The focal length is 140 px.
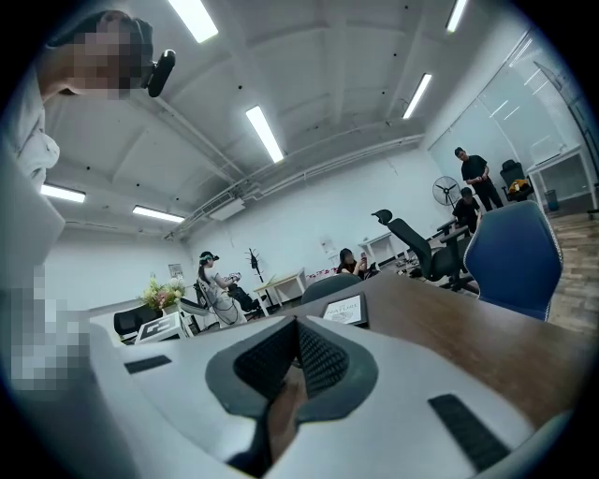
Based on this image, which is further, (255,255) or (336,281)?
(255,255)

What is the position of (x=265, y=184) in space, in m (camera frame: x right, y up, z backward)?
(-0.848, 1.469, -3.335)

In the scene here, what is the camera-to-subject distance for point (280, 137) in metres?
2.618

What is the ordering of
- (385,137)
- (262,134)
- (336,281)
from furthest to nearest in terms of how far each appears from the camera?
1. (385,137)
2. (262,134)
3. (336,281)

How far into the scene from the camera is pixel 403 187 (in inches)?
113.01

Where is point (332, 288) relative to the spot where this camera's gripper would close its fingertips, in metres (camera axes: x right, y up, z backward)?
(0.207, -0.217, -0.709)

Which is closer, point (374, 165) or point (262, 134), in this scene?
point (262, 134)

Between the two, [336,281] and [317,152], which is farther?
[317,152]

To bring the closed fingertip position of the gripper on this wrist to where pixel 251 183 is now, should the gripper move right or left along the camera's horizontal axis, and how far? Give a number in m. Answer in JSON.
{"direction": "left", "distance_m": 1.026}

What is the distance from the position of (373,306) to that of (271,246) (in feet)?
10.275

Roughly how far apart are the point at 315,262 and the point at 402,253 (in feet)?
6.648

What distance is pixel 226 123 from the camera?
1789 mm

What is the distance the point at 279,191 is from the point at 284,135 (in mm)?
1306

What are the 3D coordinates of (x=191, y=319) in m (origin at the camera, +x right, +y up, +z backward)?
(-2.691, -1.895, -2.783)

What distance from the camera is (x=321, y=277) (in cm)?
287.2

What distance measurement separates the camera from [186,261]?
3.560 meters

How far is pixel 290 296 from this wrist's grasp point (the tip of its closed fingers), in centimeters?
343.2

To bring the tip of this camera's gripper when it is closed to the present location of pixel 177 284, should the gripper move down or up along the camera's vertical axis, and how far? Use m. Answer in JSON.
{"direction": "down", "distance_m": 0.137}

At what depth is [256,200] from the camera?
348.5 centimetres

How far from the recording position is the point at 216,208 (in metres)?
2.893

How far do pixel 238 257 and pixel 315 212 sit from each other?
2.281 meters

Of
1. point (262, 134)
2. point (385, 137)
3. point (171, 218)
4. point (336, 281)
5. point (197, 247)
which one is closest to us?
point (336, 281)

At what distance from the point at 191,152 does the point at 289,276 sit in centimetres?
274.2

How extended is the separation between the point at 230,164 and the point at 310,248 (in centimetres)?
246.5

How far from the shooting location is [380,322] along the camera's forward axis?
11.47 inches

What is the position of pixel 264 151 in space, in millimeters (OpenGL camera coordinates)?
(-765, 2029, -2739)

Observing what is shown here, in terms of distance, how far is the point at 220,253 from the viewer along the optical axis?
364.0 cm
